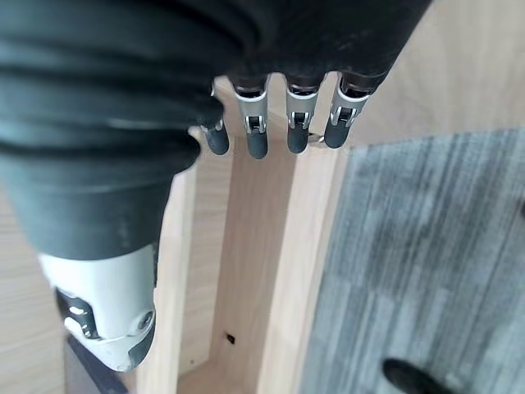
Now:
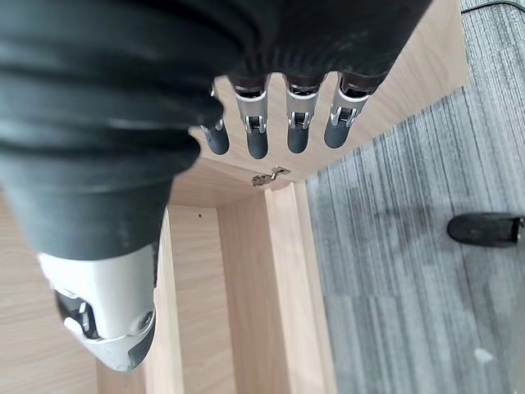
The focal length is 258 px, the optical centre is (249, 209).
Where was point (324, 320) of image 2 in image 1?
[316, 293]
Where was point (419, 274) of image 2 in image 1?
[431, 293]
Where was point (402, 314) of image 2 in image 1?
[395, 318]
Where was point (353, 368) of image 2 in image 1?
[328, 339]
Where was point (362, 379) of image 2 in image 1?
[333, 351]
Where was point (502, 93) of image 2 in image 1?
out of view
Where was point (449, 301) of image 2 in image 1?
[448, 327]
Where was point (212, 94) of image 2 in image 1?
on the gripper
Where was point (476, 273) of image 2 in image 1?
[489, 315]
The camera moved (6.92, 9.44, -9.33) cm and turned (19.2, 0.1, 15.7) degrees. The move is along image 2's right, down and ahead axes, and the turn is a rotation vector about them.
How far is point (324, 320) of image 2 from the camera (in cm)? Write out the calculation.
Same point in image 1: (316, 293)
Lens distortion: small
Without the rotation = (316, 293) rotated by (-19.2, -0.1, -15.7) degrees = (364, 376)
Shift in y = 376 - 320 = 56 px
Pixels from centre = 376 - 209 = 167 px
Depth = (focal length × move down - pixels from centre × move ahead) / shift = (258 × 9.44 - 167 × (-9.33)) / 56 = (2435.52 - (-1558.11)) / 56 = 3993.63 / 56 = 71.3 cm
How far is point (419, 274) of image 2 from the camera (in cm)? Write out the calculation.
Same point in image 1: (431, 293)
Lens distortion: small
Without the rotation = (431, 293) rotated by (-19.2, -0.1, -15.7) degrees = (488, 337)
Shift in x = 488 - 419 = 69 px
Pixels from centre = 488 - 249 = 239 px
Depth = (focal length × move right - pixels from centre × move ahead) / shift = (258 × 6.92 - 239 × (-9.33)) / 69 = (1785.36 - (-2229.87)) / 69 = 4015.23 / 69 = 58.2 cm
